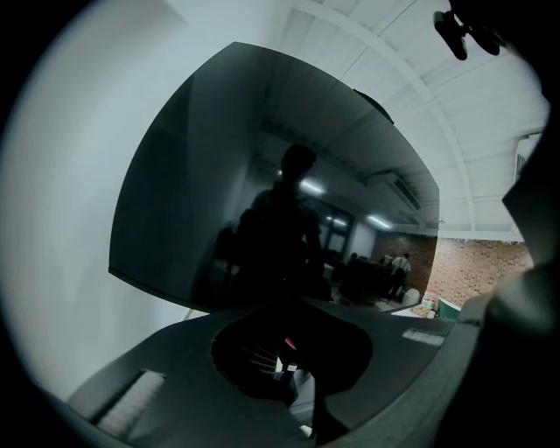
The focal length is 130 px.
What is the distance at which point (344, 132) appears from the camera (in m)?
1.68

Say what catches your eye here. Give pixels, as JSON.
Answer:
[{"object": "TV screen", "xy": [263, 176]}]

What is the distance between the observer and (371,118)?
1.25 metres

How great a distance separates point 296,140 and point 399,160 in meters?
1.86

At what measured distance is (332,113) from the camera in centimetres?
141.9

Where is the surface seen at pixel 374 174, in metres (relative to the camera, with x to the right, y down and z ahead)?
(1.922, -1.058, 2.345)

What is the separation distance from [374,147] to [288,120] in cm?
145.6

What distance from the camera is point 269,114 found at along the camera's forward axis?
68.71 inches

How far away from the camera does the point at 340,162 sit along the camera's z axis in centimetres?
241.8

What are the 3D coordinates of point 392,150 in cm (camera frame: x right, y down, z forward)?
(175.5, -118.2, 157.5)

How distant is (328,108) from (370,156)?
1.13m

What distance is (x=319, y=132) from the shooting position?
1860 millimetres

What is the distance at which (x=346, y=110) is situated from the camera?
51.32 inches

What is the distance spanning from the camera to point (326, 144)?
2092mm
